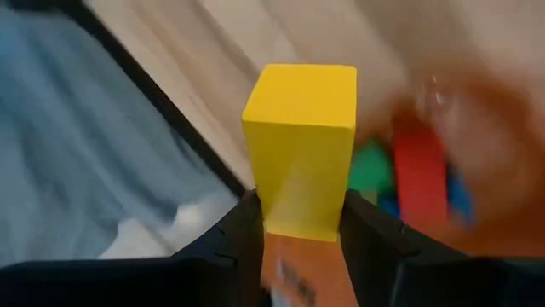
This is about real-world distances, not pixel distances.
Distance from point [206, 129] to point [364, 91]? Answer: 0.158 m.
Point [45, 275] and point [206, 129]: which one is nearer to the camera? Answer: Point [45, 275].
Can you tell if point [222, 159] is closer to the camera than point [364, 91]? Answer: No.
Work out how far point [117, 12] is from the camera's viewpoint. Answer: 0.269 m.
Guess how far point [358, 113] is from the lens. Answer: 0.225 m.
